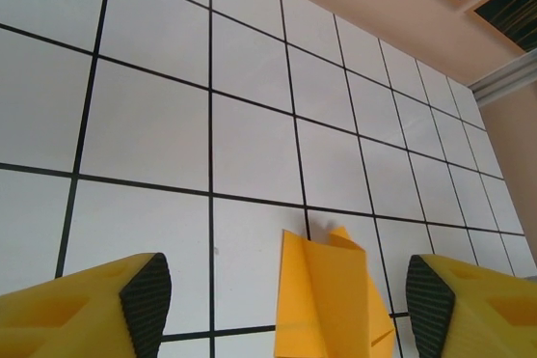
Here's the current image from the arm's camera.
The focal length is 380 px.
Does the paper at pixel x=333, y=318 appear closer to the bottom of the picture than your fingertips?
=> Yes.
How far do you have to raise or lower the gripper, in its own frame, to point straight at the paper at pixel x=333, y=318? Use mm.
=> Shift 198mm down.
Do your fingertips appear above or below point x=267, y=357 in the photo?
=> The fingertips appear above point x=267, y=357 in the photo.
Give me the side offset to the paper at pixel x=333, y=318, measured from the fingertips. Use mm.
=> Estimate: 38mm right.
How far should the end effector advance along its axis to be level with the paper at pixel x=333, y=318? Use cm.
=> 14cm from the fingertips.
